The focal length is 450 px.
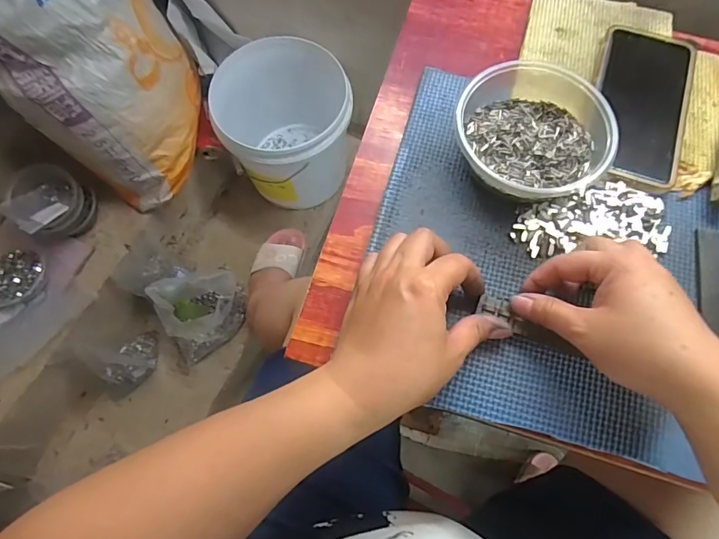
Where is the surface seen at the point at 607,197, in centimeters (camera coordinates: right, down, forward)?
(19.3, -5.6, 35.4)

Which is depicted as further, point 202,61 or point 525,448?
point 525,448

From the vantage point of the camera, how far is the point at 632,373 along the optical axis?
0.810 feet

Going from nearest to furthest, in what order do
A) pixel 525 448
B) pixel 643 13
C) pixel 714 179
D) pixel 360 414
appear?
pixel 360 414, pixel 714 179, pixel 643 13, pixel 525 448

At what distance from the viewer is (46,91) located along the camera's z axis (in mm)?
697

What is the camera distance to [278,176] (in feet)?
2.97

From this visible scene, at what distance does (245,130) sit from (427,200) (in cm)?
81.3

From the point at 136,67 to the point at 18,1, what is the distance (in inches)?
6.33

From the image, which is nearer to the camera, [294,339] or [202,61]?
[294,339]

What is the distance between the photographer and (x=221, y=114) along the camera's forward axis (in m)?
0.97

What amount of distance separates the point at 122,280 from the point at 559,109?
85.7cm

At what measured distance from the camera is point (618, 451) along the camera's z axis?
302mm

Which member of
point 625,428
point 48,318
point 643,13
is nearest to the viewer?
point 625,428

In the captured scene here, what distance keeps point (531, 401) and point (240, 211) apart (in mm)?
920

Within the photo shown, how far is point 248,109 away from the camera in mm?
1025

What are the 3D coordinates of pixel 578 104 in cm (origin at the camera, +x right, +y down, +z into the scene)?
(17.3, -13.0, 35.8)

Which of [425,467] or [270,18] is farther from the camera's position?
[425,467]

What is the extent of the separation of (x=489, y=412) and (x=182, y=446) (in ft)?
0.65

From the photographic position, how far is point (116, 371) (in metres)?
0.92

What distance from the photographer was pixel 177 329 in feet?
2.91

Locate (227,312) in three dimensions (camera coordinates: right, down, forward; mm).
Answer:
(-269, 88, 922)

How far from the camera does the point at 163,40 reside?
2.548 feet

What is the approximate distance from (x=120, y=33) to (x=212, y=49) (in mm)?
277
